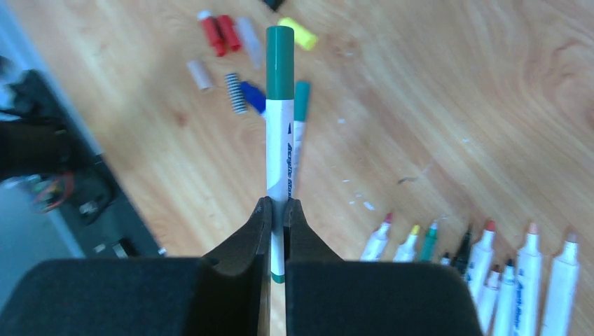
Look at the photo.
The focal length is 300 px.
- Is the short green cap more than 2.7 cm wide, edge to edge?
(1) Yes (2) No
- 2
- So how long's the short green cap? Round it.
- 3 cm
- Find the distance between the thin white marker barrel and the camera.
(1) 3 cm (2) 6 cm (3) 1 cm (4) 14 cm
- 4
